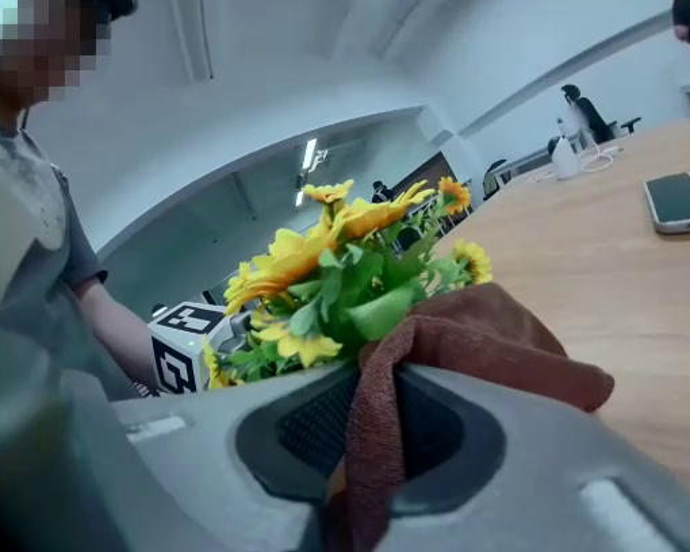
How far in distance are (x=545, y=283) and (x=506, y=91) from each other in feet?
10.294

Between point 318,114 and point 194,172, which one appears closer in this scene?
point 194,172

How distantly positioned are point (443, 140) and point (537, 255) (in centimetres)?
347.5

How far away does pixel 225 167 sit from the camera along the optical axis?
171.6 centimetres

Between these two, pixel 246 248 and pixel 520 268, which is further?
pixel 246 248

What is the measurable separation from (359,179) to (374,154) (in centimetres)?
97.1

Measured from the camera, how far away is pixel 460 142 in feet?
7.931

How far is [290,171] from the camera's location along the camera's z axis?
464.2 centimetres

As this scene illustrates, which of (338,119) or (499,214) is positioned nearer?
(499,214)

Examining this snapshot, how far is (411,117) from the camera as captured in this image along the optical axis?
2813 mm

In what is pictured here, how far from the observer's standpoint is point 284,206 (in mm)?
5785

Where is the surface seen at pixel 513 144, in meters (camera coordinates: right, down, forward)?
(2.244, -1.789, 1.870)

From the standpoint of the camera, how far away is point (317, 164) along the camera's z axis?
4.379 meters

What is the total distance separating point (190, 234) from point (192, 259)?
81.5 cm

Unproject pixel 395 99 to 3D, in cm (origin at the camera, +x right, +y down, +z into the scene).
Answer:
(62.8, -245.3, 219.2)

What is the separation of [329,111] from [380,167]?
2.603 metres

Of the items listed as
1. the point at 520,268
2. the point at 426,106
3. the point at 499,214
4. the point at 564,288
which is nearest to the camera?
the point at 564,288

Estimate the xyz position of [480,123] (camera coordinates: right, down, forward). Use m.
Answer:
(1.892, -2.188, 2.065)

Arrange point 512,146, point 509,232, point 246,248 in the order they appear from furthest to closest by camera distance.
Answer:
point 246,248
point 512,146
point 509,232

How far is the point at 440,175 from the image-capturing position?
124.15 inches

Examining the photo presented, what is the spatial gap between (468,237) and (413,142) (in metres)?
3.751

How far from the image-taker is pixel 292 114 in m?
1.835

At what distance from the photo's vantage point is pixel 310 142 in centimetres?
333.0
